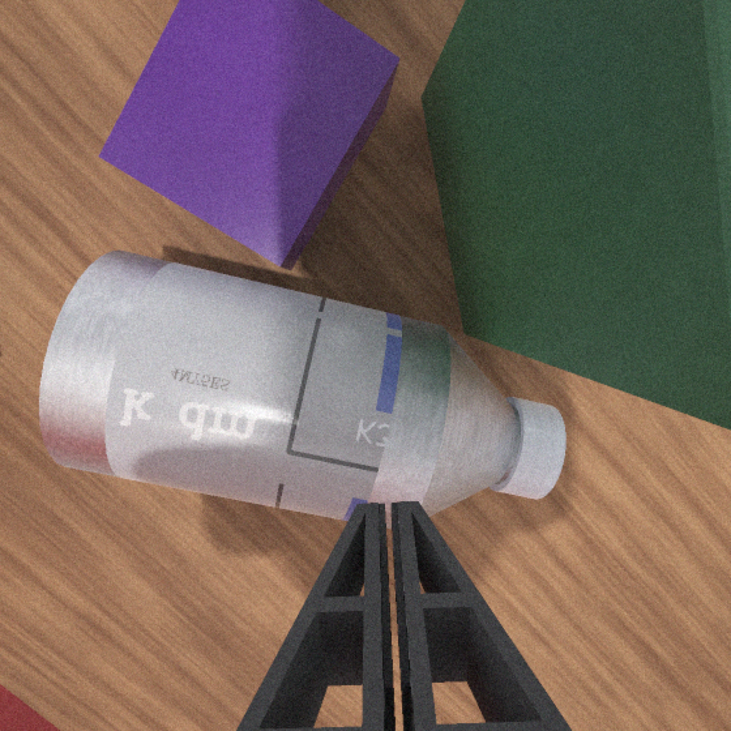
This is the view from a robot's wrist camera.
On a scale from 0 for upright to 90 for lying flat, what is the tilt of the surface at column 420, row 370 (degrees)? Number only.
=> 49
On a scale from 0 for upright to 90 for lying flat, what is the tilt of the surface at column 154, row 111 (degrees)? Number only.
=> 90
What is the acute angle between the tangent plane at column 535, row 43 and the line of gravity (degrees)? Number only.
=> 0
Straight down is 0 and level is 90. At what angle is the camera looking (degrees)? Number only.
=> 10
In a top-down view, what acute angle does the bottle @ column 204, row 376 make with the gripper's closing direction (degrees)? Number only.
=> 17
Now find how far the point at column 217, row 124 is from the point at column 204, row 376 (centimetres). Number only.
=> 7
